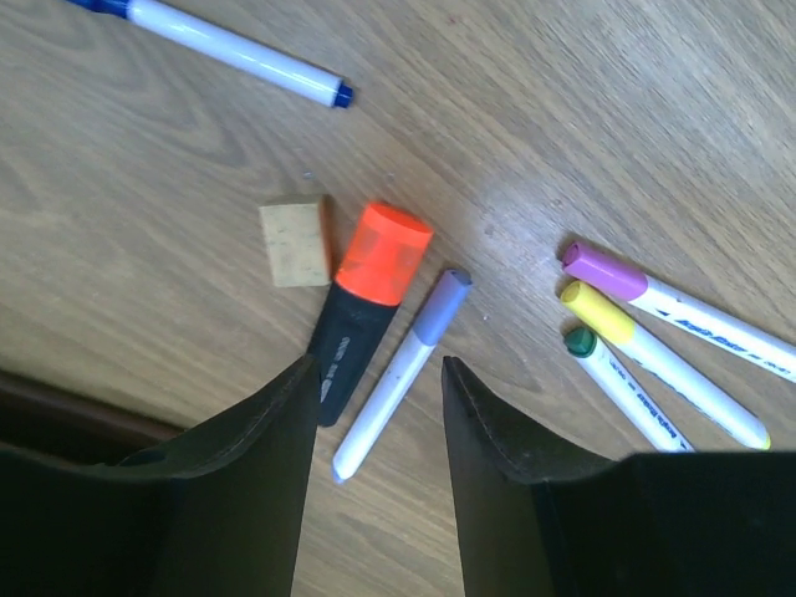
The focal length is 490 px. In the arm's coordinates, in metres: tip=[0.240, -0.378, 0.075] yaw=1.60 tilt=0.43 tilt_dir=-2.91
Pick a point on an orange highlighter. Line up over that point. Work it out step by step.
Orange highlighter: pixel (368, 292)
Where the gripper would land: (395, 305)
Gap right in the picture ≈ -0.009 m
Gap up in the picture ≈ 0.007 m
Picture right, in the arm's axes = (cos(yaw), sin(yaw)) = (cos(1.60), sin(1.60)) = (-0.029, 1.000)
Picture up, in the arm's axes = (-sin(yaw), cos(yaw)) = (-1.000, -0.029)
Move = gap right × picture right + gap up × picture up = -0.009 × (-0.029, 1.000) + 0.007 × (-1.000, -0.029) = (-0.007, -0.009) m
New position = tip + move = (0.240, -0.378) + (-0.007, -0.009) = (0.233, -0.387) m
Distance to move = √((-0.007)² + (-0.009)²) = 0.011 m
Already lined up (within 0.02 m)? 0.011 < 0.02, so yes
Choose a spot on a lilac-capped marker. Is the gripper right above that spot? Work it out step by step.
Lilac-capped marker: pixel (398, 378)
Where the gripper would land: (395, 305)
Gap right in the picture ≈ 0.001 m
Gap up in the picture ≈ -0.037 m
Picture right, in the arm's axes = (cos(yaw), sin(yaw)) = (cos(1.60), sin(1.60)) = (-0.029, 1.000)
Picture up, in the arm's axes = (-sin(yaw), cos(yaw)) = (-1.000, -0.029)
Move = gap right × picture right + gap up × picture up = 0.001 × (-0.029, 1.000) + (-0.037) × (-1.000, -0.029) = (0.037, 0.002) m
New position = tip + move = (0.240, -0.378) + (0.037, 0.002) = (0.277, -0.376) m
Distance to move = √(0.037² + 0.002²) = 0.037 m
Lined up (within 0.02 m)? 0.037 ≥ 0.02, so no
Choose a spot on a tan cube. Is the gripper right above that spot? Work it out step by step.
Tan cube: pixel (295, 244)
Where the gripper would land: (395, 305)
Gap right in the picture ≈ -0.036 m
Gap up in the picture ≈ 0.024 m
Picture right, in the arm's axes = (cos(yaw), sin(yaw)) = (cos(1.60), sin(1.60)) = (-0.029, 1.000)
Picture up, in the arm's axes = (-sin(yaw), cos(yaw)) = (-1.000, -0.029)
Move = gap right × picture right + gap up × picture up = -0.036 × (-0.029, 1.000) + 0.024 × (-1.000, -0.029) = (-0.023, -0.037) m
New position = tip + move = (0.240, -0.378) + (-0.023, -0.037) = (0.217, -0.415) m
Distance to move = √((-0.023)² + (-0.037)²) = 0.044 m
Lined up (within 0.02 m)? 0.044 ≥ 0.02, so no
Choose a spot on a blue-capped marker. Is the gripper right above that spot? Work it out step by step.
Blue-capped marker: pixel (235, 50)
Where the gripper would land: (395, 305)
Gap right in the picture ≈ -0.049 m
Gap up in the picture ≈ 0.088 m
Picture right, in the arm's axes = (cos(yaw), sin(yaw)) = (cos(1.60), sin(1.60)) = (-0.029, 1.000)
Picture up, in the arm's axes = (-sin(yaw), cos(yaw)) = (-1.000, -0.029)
Move = gap right × picture right + gap up × picture up = -0.049 × (-0.029, 1.000) + 0.088 × (-1.000, -0.029) = (-0.087, -0.052) m
New position = tip + move = (0.240, -0.378) + (-0.087, -0.052) = (0.153, -0.430) m
Distance to move = √((-0.087)² + (-0.052)²) = 0.101 m
Lined up (within 0.02 m)? 0.101 ≥ 0.02, so no
